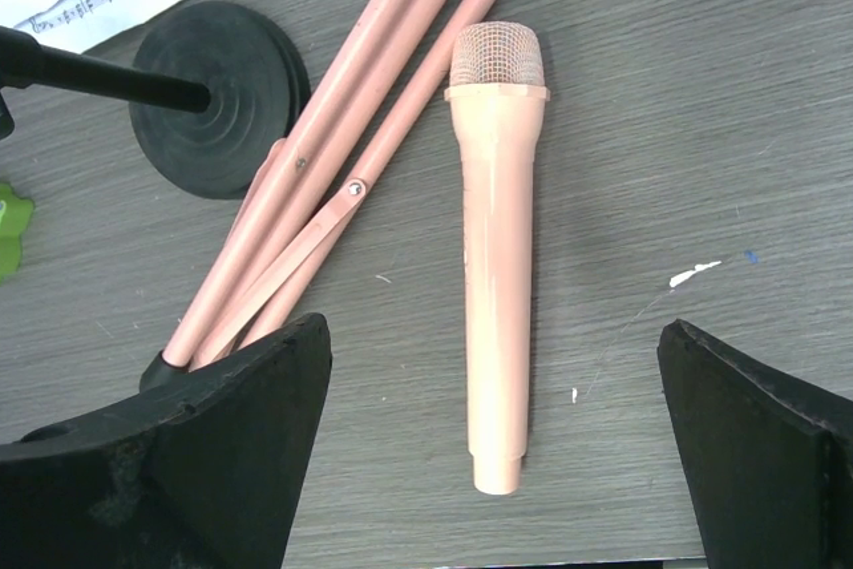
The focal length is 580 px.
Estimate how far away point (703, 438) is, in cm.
11.6
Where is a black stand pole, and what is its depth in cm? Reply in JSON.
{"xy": [215, 89], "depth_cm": 31.4}
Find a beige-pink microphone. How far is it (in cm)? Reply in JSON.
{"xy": [497, 96], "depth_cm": 25.5}
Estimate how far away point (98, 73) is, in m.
0.249
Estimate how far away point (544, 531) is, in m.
0.321
